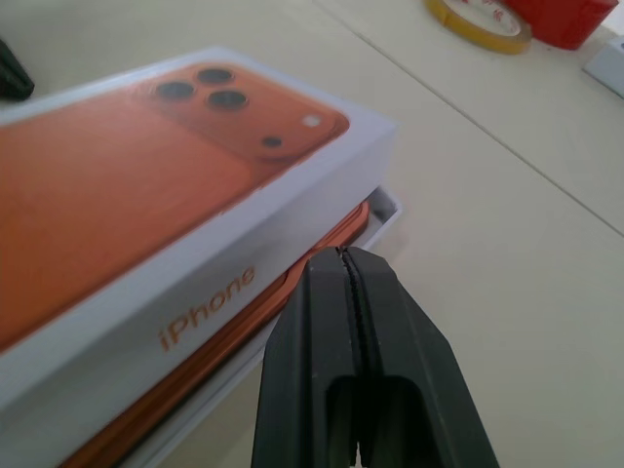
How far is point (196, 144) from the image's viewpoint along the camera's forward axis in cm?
11.9

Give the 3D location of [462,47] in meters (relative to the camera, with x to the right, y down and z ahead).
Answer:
(0.141, -0.168, 0.344)

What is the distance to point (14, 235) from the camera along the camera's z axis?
0.089m

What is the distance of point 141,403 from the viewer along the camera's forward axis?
0.095 metres

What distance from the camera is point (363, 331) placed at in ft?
0.213

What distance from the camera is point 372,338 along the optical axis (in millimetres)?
62

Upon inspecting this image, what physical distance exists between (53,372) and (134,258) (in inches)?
1.09

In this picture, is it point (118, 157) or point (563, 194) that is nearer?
point (118, 157)

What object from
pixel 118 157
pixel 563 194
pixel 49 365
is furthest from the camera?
pixel 563 194

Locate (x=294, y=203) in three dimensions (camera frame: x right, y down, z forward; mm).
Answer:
(-3, -9, 109)

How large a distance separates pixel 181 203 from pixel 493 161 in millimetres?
212

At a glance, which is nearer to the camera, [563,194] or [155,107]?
[155,107]

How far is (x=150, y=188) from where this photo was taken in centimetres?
10.8

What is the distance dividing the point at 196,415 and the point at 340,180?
0.268 ft

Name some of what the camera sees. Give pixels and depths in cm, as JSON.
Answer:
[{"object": "phone", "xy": [350, 226], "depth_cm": 14.6}, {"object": "shallow white box", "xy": [384, 211], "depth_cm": 17.3}]

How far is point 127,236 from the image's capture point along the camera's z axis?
0.093 metres

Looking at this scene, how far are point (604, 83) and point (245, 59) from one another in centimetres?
38.8

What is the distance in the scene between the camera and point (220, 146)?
12.0 cm
